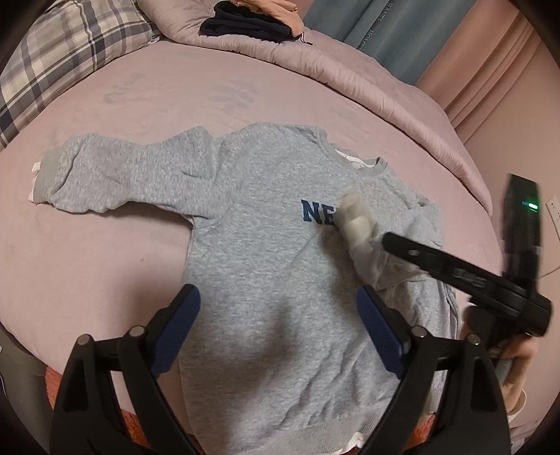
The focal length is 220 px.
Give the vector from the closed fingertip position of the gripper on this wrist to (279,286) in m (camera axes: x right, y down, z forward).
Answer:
(-0.001, 0.019, 0.069)

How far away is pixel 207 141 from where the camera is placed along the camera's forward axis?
24.1 centimetres

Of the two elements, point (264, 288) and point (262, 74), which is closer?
point (264, 288)

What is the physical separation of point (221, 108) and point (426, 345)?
0.38 meters

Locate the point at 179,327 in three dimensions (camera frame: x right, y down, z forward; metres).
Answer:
(-0.045, 0.044, 0.081)

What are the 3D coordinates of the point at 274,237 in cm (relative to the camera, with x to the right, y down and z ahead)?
(-0.6, 0.8, 22.5)

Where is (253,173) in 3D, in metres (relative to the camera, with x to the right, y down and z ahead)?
(-0.034, -0.070, 0.260)

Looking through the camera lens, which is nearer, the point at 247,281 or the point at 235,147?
the point at 247,281

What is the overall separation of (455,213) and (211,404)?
2.233ft

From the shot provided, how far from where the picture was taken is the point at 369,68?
2.425 feet

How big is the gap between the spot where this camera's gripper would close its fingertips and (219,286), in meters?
0.08

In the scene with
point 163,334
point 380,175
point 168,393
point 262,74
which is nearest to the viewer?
point 163,334

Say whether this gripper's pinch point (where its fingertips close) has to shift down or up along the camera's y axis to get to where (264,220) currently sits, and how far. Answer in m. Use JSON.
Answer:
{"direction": "up", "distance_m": 0.045}

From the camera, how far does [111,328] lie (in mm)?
125

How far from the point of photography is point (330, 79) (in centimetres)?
50.3

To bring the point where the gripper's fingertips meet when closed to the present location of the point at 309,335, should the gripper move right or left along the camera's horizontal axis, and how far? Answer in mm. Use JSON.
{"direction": "right", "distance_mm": 27}

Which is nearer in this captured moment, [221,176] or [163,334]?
[163,334]

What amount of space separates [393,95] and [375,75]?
0.18 meters

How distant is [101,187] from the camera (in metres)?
0.17

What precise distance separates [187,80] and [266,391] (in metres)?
0.51

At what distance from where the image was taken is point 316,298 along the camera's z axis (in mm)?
205

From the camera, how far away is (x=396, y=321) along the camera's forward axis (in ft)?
0.25

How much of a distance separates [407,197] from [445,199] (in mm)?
266

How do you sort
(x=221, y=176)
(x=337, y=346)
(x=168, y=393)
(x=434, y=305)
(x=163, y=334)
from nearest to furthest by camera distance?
(x=163, y=334), (x=168, y=393), (x=337, y=346), (x=221, y=176), (x=434, y=305)

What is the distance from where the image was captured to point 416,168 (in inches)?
18.89

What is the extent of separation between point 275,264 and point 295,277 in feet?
0.08

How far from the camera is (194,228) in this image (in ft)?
0.59
